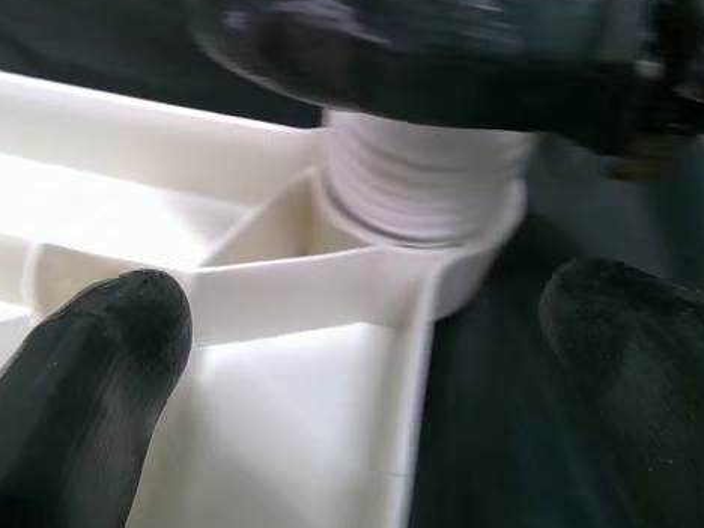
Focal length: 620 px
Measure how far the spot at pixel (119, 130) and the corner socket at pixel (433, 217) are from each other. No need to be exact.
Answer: 4 inches
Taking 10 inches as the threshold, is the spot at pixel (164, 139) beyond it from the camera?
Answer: No
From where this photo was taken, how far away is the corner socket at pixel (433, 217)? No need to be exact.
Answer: 7 inches
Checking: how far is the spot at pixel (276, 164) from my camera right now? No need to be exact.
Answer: 8 inches
